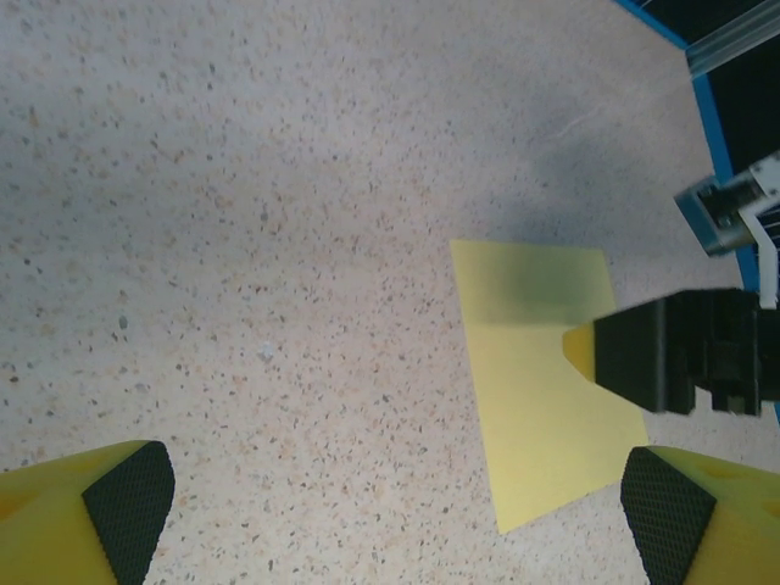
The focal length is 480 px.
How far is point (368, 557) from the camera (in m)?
0.238
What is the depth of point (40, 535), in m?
0.061
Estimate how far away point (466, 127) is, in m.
0.361
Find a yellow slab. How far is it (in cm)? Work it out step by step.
Position in the image: (558, 435)
Opposite edges: (532, 246), (575, 500)
Span in the image = sqrt((575 - 532)^2 + (500 - 246)^2) = 258 px
Physical span ≈ 18.9 cm
Depth = focal length * physical span / span in the image = 480 * 18.9 / 258 = 35.2 cm
